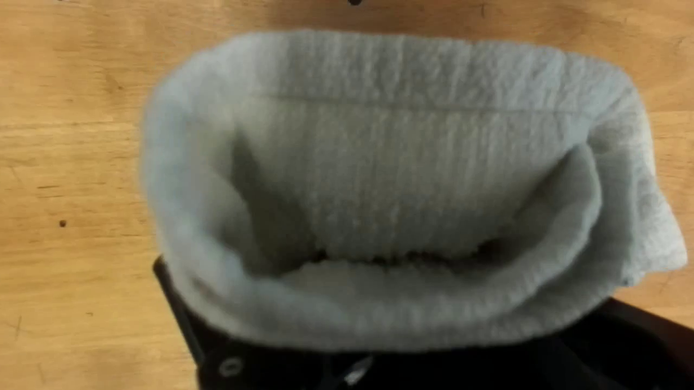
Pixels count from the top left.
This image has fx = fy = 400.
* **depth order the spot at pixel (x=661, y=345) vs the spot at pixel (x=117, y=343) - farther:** The spot at pixel (x=117, y=343).
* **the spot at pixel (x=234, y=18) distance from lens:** 227 mm.
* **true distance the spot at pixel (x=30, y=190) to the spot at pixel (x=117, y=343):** 118 mm.
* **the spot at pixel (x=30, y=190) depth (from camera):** 243 mm.
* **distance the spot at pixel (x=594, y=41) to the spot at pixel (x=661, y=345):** 222 mm.
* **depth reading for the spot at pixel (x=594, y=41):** 251 mm.
